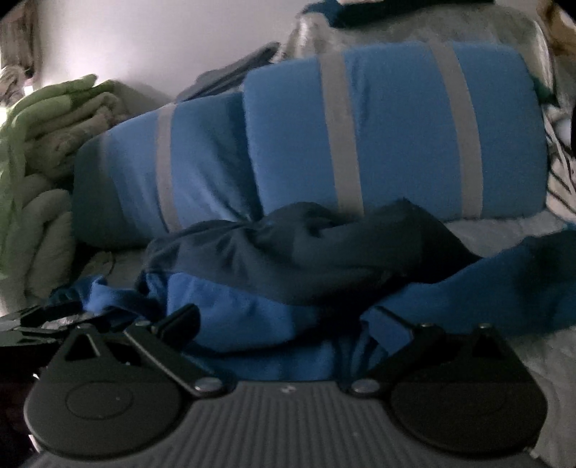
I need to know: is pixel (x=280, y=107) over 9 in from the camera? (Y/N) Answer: Y
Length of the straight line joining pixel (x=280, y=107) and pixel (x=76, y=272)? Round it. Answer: I get 27 in.
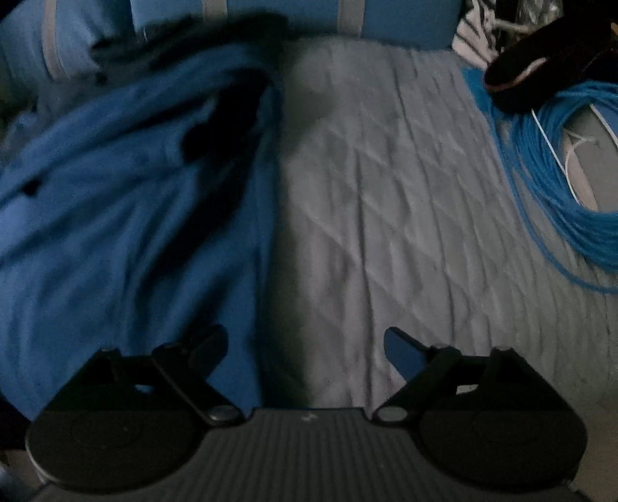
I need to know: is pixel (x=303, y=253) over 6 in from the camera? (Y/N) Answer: Y
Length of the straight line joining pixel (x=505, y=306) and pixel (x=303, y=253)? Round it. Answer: I get 7 in.
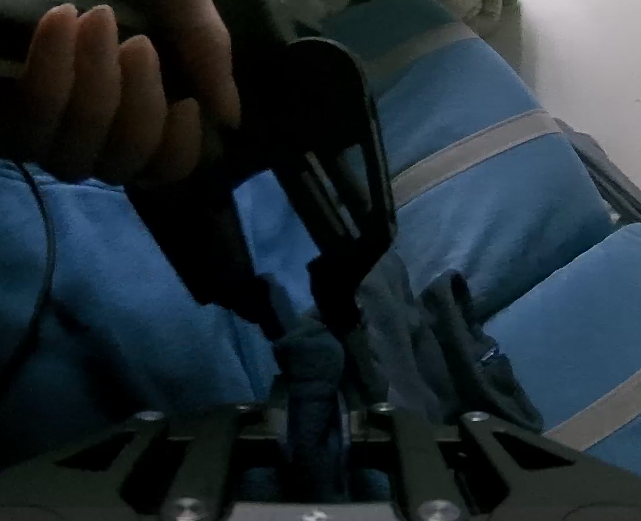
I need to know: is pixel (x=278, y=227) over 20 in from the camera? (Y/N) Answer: N
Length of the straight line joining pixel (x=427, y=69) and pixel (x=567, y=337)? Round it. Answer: I get 17 in.
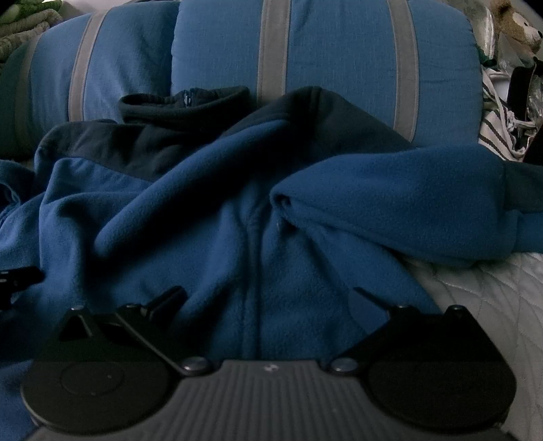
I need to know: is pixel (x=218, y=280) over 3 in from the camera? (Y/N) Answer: Y
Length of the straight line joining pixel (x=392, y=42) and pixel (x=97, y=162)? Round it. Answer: I get 18 in.
